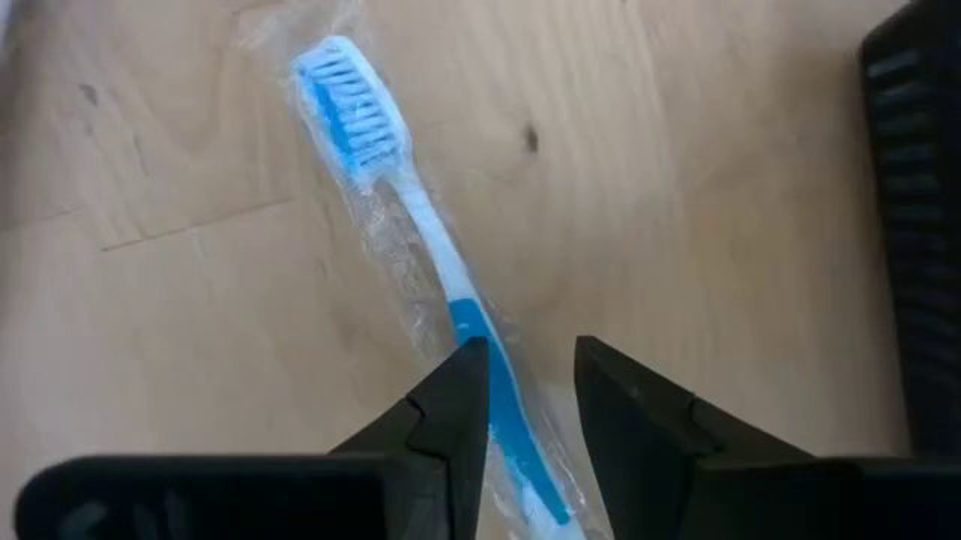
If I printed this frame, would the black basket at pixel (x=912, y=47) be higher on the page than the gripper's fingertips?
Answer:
yes
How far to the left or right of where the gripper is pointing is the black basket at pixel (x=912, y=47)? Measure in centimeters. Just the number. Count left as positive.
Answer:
-8.3
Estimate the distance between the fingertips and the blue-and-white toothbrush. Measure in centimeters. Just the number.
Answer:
6.5
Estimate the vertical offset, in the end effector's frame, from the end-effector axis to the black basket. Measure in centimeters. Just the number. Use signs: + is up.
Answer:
6.5
